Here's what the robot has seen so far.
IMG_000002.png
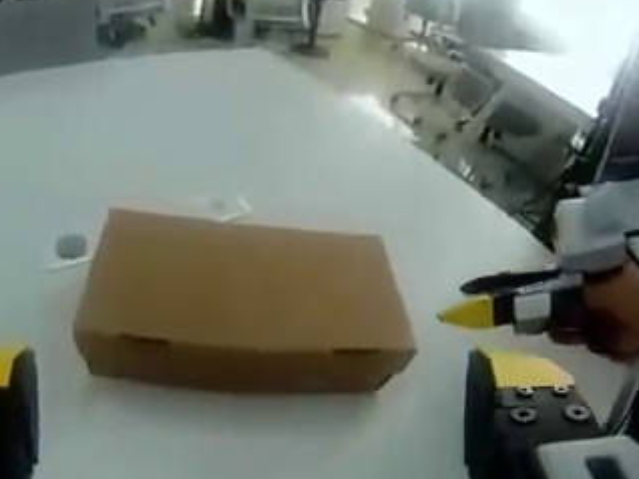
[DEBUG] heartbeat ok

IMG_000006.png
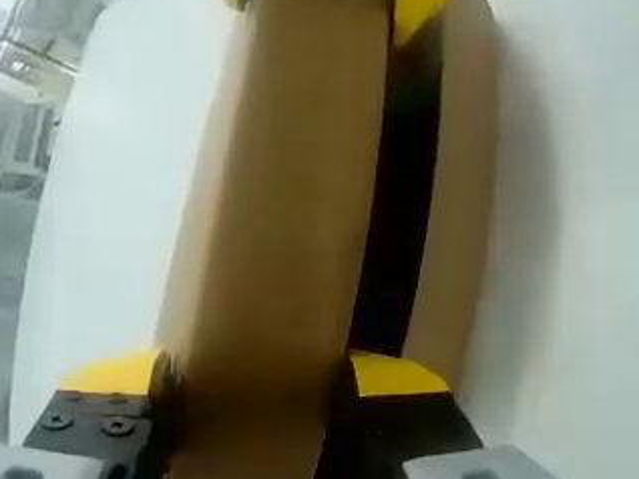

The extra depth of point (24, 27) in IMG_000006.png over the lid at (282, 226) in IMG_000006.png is 233 centimeters.
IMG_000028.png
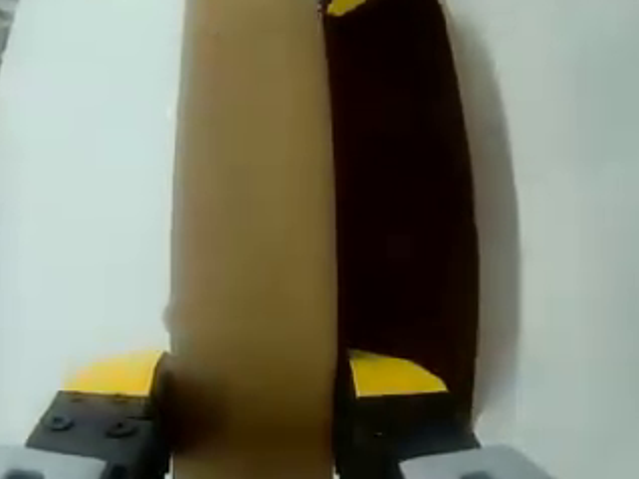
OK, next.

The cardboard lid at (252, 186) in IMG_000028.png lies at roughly 10 centimeters from the camera.
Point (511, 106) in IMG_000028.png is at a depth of 27 centimeters.
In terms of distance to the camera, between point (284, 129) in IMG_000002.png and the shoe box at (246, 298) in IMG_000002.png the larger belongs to point (284, 129) in IMG_000002.png.
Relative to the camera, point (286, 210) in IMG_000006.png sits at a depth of 11 centimeters.
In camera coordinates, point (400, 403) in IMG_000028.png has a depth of 9 centimeters.
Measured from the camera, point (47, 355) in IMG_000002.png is 35 centimeters away.
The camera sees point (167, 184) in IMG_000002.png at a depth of 59 centimeters.
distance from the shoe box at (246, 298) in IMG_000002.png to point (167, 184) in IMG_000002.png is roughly 30 centimeters
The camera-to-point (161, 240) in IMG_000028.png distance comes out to 40 centimeters.
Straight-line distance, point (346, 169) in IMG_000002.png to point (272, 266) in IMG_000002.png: 37 centimeters.
